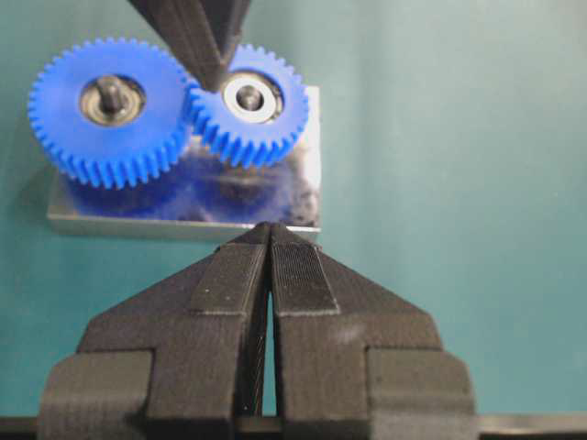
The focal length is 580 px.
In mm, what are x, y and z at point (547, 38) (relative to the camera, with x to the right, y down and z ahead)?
(195, -131, 429)

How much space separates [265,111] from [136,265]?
11.3 centimetres

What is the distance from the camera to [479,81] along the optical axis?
1.331 ft

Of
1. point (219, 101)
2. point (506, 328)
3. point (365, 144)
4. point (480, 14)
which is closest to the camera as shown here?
point (219, 101)

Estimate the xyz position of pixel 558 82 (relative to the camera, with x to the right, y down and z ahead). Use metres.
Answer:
(0.195, -0.095, 0.411)

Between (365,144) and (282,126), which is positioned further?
(365,144)

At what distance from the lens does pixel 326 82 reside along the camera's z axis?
394 millimetres

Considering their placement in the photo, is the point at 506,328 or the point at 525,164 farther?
the point at 525,164

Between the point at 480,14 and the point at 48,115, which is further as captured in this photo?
the point at 480,14

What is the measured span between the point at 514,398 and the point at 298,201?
0.16 metres

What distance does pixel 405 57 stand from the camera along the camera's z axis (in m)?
0.41

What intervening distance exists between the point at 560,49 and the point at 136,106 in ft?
1.03

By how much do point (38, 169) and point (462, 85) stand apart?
0.28 metres

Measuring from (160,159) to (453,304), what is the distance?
0.18 meters

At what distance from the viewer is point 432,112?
0.39m

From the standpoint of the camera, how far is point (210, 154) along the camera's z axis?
0.34 m

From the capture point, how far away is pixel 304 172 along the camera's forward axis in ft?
1.11

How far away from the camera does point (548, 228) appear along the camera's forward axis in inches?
14.06

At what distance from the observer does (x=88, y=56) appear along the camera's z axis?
308 mm

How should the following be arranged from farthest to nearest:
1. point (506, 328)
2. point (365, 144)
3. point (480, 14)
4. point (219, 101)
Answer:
point (480, 14) > point (365, 144) > point (506, 328) > point (219, 101)

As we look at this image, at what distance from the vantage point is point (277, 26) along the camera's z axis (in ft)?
1.35

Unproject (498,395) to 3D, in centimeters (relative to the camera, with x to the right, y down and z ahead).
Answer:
(11.5, 9.6, 30.9)

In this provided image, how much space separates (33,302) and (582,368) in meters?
0.30
